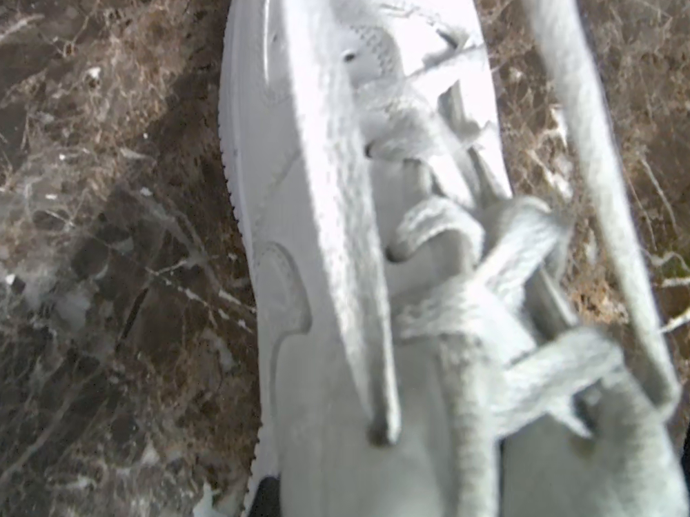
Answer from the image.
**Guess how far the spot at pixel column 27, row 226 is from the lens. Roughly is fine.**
The spot at pixel column 27, row 226 sits about 0.15m away.

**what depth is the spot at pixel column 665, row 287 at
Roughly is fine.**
0.23m from the camera.

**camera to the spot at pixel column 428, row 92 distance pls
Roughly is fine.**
Approximately 0.10m.

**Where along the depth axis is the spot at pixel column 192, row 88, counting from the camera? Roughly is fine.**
It's roughly 0.17m from the lens.

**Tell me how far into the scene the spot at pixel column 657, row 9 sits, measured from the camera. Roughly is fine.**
It's 0.26m away.

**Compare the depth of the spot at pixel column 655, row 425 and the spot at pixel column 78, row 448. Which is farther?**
Looks like the spot at pixel column 78, row 448.

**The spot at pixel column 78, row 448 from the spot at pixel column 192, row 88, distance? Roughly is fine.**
Around 0.12m.

